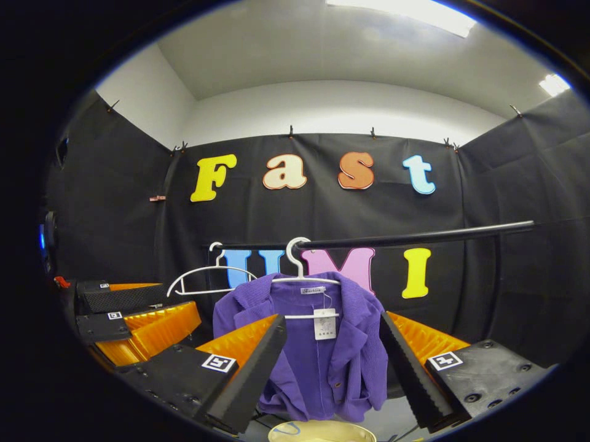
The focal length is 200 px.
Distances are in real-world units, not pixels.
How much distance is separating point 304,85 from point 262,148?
1.207 metres

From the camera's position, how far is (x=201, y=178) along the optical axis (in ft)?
3.390

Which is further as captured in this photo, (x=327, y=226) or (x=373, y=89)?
(x=373, y=89)

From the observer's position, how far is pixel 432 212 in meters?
0.831

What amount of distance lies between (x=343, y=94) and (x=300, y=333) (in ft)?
6.520

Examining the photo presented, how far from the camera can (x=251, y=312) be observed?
0.322 m

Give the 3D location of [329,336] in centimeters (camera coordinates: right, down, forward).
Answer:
(6.3, 28.3, 35.2)

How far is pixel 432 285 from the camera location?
28.44 inches

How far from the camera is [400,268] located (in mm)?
770

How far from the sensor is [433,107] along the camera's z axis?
52.37 inches

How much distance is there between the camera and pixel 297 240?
0.381 m

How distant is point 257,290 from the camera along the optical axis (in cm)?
34.7

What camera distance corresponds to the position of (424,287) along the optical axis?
0.725m

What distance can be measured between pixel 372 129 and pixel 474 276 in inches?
44.56

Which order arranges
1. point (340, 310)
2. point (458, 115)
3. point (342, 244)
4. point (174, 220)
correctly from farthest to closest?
point (458, 115), point (174, 220), point (340, 310), point (342, 244)

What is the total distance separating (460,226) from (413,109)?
1.393 meters

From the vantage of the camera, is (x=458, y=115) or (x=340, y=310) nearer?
(x=340, y=310)

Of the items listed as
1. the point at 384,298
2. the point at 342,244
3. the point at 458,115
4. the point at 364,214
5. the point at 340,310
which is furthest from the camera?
the point at 458,115

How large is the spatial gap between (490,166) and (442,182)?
34.4 cm

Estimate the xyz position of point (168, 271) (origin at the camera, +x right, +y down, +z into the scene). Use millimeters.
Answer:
(-733, 305, 918)

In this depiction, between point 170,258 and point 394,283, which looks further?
point 170,258

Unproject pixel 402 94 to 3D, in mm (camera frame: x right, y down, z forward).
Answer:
(1008, -1508, 1401)

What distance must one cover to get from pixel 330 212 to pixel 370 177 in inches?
11.58
